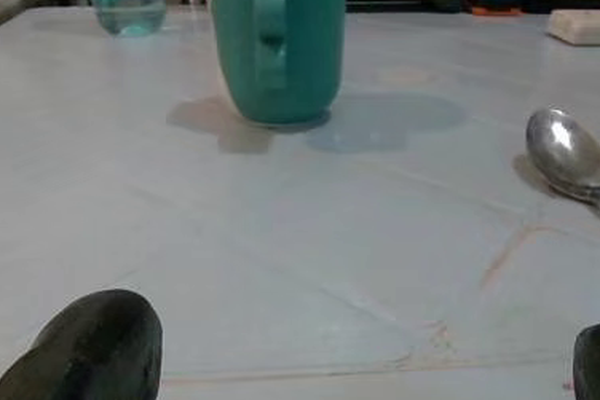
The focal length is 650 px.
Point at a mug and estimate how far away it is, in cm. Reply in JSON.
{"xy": [275, 27], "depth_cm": 32.7}
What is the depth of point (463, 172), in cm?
33.5
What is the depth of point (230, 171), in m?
0.33
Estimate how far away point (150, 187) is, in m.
0.31
